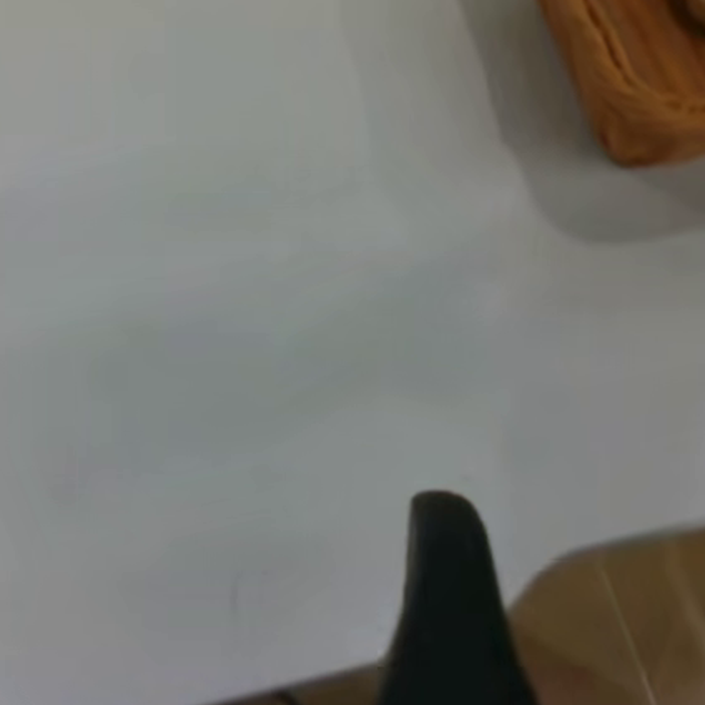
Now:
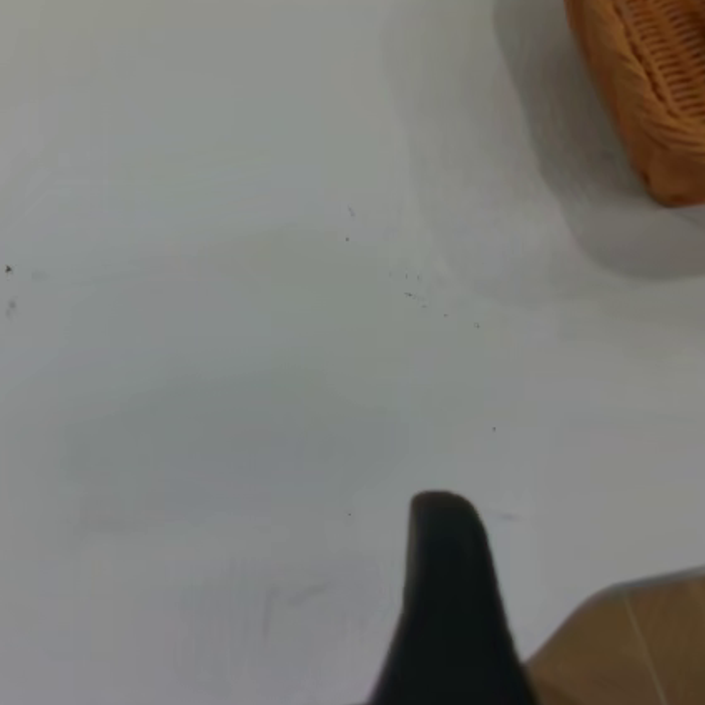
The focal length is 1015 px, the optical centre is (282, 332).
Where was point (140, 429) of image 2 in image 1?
[104, 405]
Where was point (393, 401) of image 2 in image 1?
[355, 371]
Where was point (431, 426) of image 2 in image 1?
[393, 395]
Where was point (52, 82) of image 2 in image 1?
[3, 48]
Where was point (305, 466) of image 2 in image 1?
[269, 438]
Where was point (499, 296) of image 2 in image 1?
[460, 263]
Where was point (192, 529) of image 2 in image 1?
[158, 504]
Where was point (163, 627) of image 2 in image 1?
[133, 602]
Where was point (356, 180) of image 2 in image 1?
[316, 146]
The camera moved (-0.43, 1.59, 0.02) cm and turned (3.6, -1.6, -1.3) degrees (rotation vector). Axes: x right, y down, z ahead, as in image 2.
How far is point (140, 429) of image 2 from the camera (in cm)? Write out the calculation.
Match in image 1: (104, 405)
Lens distortion: small
Corrected for the turn = (104, 405) rotated by (-3.6, 1.6, 1.3) degrees = (130, 465)
Shift in y = 465 - 429 = 36 px
Pixels from centre = 465 - 332 = 133 px
Depth = (focal length × move down - pixels from centre × move ahead) / shift = (1015 × 1.59 - 133 × 0.02) / 36 = (1613.85 - 2.66) / 36 = 1611.19 / 36 = 44.8 cm
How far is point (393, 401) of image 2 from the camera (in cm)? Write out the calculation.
Match in image 1: (355, 371)
Lens distortion: small
Corrected for the turn = (355, 371) rotated by (-3.6, 1.6, 1.3) degrees = (382, 437)
Shift in y = 437 - 401 = 36 px
Pixels from centre = 437 - 332 = 105 px
Depth = (focal length × move down - pixels from centre × move ahead) / shift = (1015 × 1.59 - 105 × 0.02) / 36 = (1613.85 - 2.1) / 36 = 1611.75 / 36 = 44.8 cm
